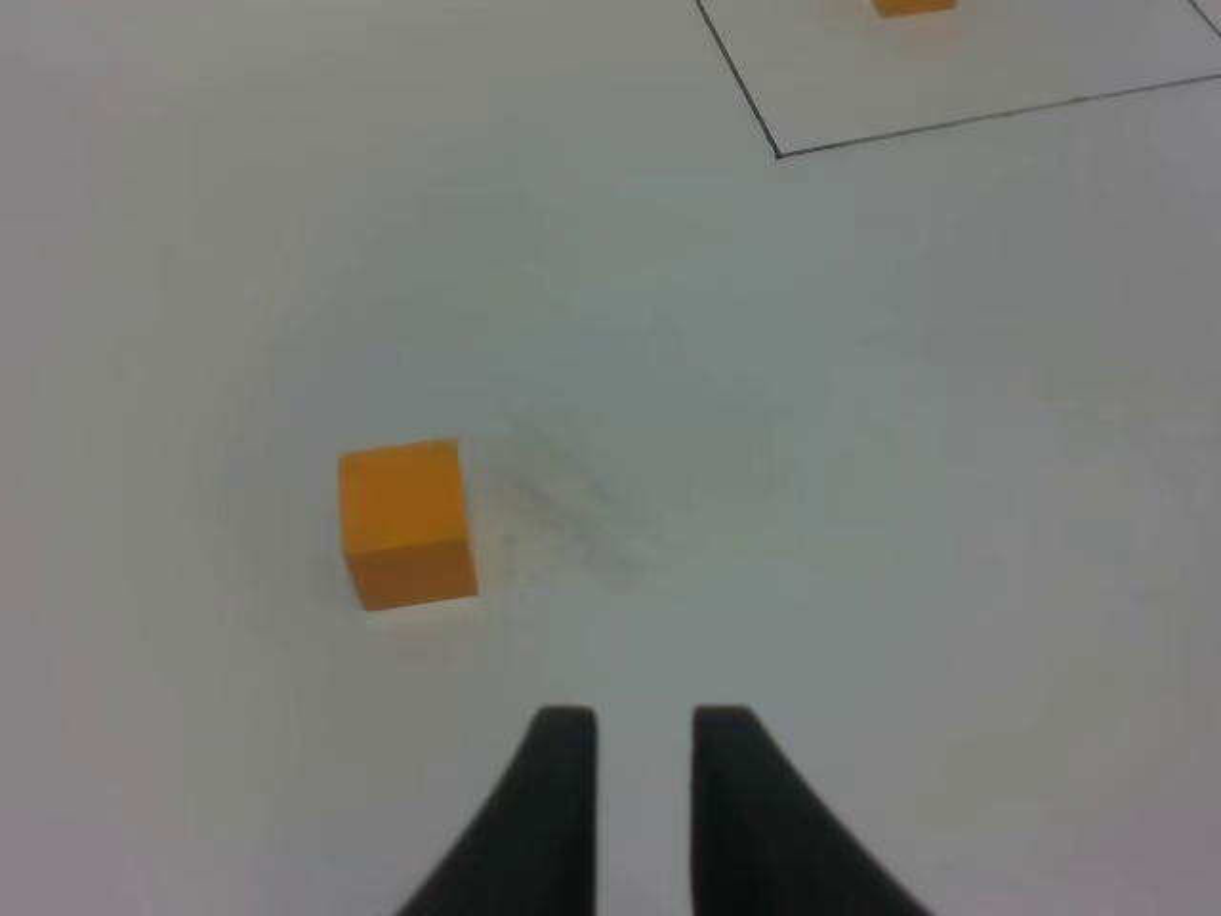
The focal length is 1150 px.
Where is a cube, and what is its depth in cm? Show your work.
Location: (401, 491)
Edges: (393, 446), (414, 603)
Apparent size = sqrt((414 - 393)^2 + (603 - 446)^2) = 158 px
Physical size ≈ 5.4 cm
Distance from the camera = focal length * physical size / apparent size = 1150 * 5.4 / 158 = 39.3 cm
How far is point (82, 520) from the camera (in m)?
0.415
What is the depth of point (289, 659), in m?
0.387
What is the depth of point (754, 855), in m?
0.090
